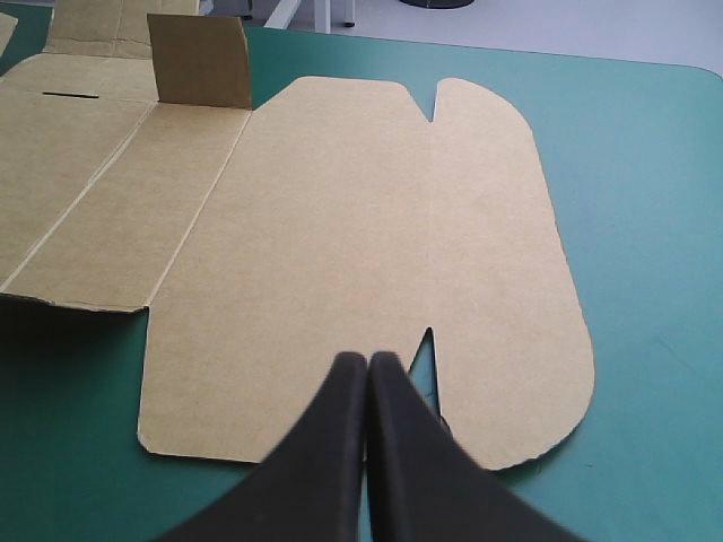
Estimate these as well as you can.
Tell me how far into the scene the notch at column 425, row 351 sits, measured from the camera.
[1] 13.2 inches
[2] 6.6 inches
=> [1] 13.2 inches
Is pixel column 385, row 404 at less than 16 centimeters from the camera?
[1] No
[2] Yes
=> [2] Yes
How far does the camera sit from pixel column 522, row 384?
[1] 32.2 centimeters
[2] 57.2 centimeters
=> [1] 32.2 centimeters
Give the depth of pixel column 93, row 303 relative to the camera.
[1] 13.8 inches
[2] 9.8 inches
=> [1] 13.8 inches
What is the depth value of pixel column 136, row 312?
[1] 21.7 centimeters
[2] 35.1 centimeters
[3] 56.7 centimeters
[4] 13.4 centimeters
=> [2] 35.1 centimeters
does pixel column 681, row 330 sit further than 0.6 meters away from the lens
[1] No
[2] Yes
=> [1] No
